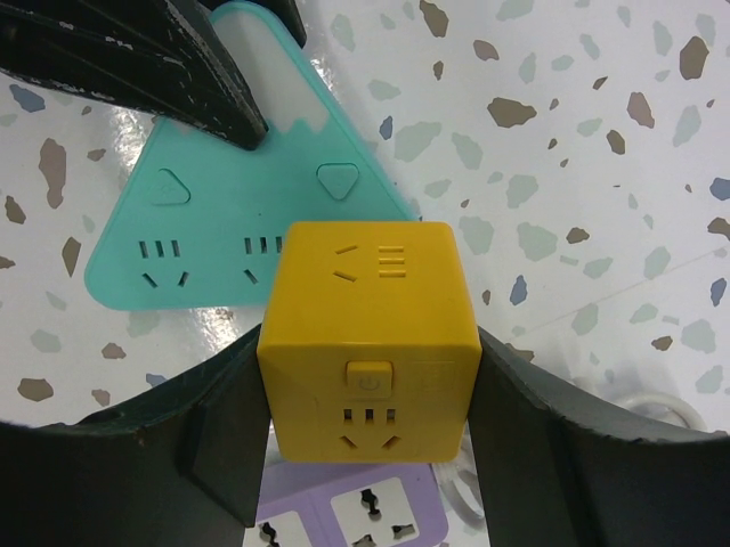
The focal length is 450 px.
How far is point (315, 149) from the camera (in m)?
0.17
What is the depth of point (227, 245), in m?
0.18
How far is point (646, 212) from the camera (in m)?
0.24
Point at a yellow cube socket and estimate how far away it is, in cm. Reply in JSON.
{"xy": [371, 350], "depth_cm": 11.3}
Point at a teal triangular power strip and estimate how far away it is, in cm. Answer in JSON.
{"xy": [203, 215], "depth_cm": 17.5}
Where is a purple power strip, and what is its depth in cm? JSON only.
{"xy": [302, 489], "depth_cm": 20.3}
